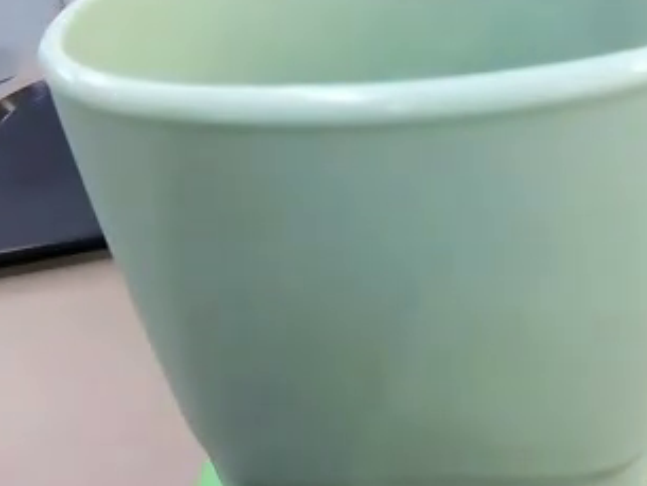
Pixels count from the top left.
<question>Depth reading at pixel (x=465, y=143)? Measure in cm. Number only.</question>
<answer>5.3</answer>
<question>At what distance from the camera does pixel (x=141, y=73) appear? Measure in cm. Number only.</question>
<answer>9.4</answer>
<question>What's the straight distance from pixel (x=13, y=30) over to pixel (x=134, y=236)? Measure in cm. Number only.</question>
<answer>473.8</answer>
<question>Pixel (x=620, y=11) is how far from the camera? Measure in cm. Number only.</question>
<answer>9.5</answer>
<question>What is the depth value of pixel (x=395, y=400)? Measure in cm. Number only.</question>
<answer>6.8</answer>
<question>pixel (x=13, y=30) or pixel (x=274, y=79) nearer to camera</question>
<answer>pixel (x=274, y=79)</answer>
